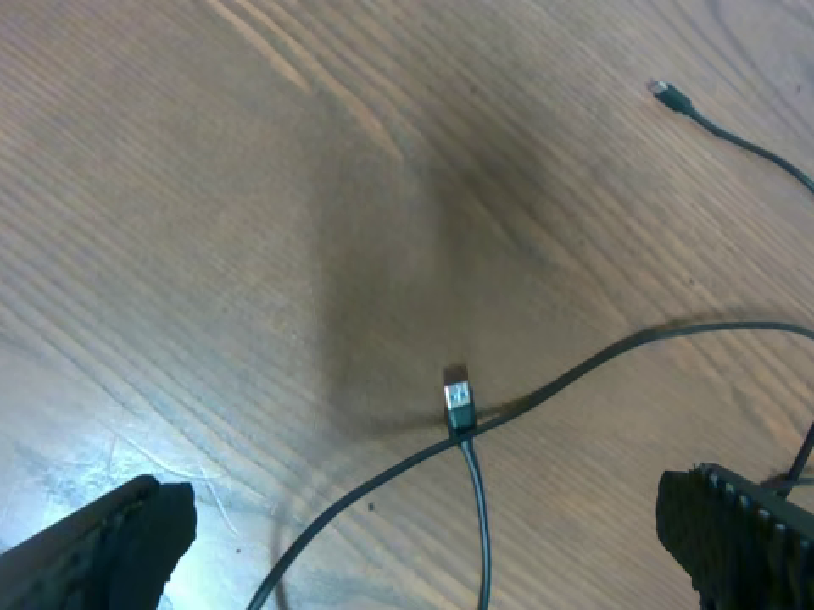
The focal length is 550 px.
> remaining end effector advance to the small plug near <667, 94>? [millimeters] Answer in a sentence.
The forward distance from the fingertips along the tool axis to the small plug near <667, 94> is 305 mm.
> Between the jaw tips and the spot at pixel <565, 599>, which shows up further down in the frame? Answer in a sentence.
In the frame, the spot at pixel <565, 599> appears further down.
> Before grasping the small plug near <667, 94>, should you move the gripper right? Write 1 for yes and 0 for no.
1
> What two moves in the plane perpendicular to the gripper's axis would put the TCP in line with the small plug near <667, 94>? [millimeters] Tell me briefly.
Shift 155 mm to the right and 40 mm up.
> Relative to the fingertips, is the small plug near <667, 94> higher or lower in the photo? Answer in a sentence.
In the photo, the small plug near <667, 94> appears higher than the fingertips.
